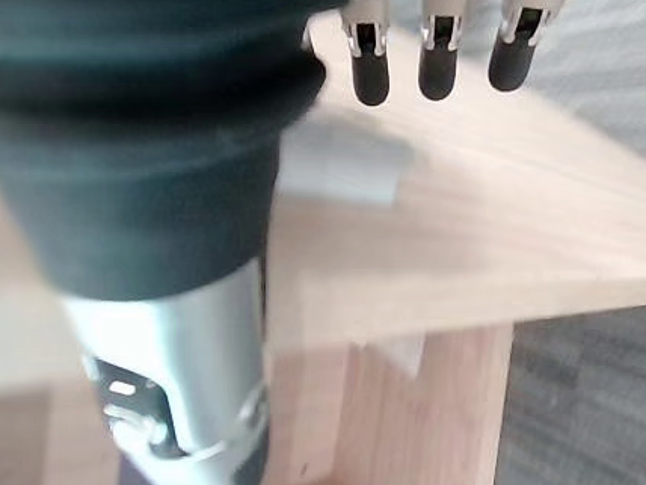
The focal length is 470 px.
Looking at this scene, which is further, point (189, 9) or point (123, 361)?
point (123, 361)

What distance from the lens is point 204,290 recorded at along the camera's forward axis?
73 millimetres

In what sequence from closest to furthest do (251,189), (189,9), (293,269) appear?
(189,9)
(251,189)
(293,269)

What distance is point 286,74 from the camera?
63mm

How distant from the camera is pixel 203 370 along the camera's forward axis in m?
0.081

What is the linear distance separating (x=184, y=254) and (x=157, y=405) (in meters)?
0.030

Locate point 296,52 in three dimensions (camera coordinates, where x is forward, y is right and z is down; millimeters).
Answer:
(64, -4, -26)

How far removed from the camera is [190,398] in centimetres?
8.3

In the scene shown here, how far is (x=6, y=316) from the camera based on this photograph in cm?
8.4

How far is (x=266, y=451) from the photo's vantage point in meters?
0.109

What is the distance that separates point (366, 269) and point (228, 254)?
51mm

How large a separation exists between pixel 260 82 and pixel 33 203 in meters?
0.033

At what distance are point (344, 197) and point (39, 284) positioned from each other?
0.076m

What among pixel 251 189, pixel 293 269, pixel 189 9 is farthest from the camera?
pixel 293 269

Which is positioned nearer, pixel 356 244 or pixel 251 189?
pixel 251 189

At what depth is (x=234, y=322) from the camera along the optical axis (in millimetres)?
80

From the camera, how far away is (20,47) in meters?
0.049

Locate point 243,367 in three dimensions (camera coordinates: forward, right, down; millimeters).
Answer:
(87, -14, 22)

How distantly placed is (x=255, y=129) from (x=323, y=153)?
7.1cm

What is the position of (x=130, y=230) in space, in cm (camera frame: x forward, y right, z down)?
(6.4, -2.5, -0.2)

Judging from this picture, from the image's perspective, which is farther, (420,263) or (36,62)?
(420,263)

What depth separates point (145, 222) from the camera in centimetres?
6.4
